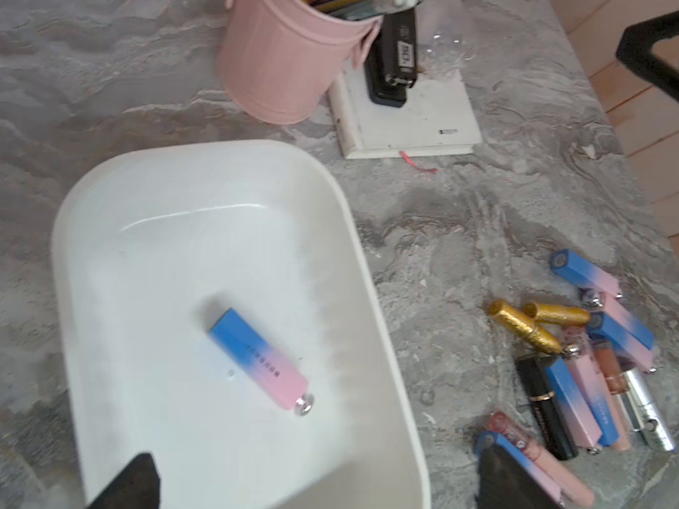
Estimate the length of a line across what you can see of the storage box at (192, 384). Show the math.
Physical span: about 16.5 cm
Edge pixels: (70, 403), (394, 353)
Span in pixels = sqrt((394 - 70)^2 + (403 - 353)^2) = 328 px
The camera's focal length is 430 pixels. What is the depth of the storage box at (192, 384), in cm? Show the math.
Distance = focal length * physical span / span in pixels = 430 * 16.5 / 328 = 21.6 cm
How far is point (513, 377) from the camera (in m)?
0.37
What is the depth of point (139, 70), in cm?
31.3
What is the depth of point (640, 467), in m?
0.40
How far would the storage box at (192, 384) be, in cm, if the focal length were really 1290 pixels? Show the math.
Distance = focal length * physical span / span in pixels = 1290 * 16.5 / 328 = 64.9 cm
